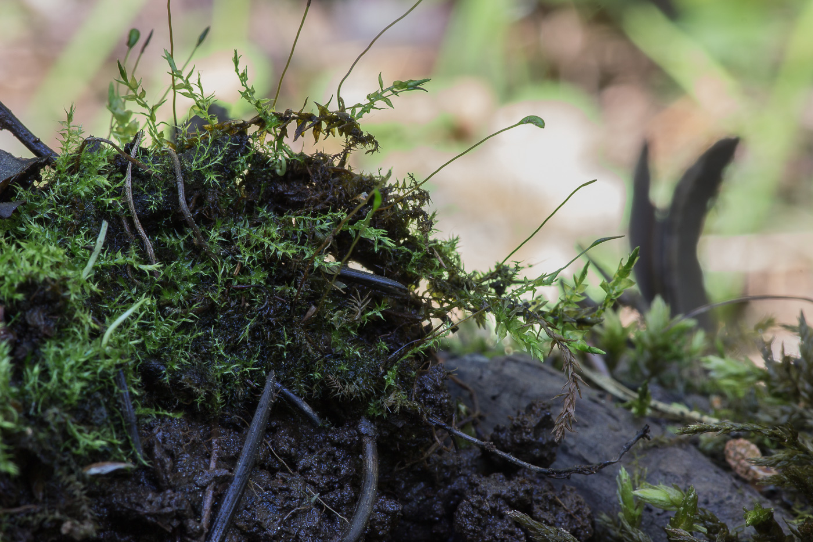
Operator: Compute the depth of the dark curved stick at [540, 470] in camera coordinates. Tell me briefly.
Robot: The camera sees the dark curved stick at [540, 470] at a depth of 7.0 centimeters.
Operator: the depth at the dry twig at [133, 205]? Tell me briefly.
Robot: The camera is separated from the dry twig at [133, 205] by 7.1 centimeters.
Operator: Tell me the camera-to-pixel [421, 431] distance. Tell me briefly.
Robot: The camera sees pixel [421, 431] at a depth of 7.4 centimeters.
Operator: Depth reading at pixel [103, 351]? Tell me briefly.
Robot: The estimated depth of pixel [103, 351] from the camera is 6.1 centimeters.
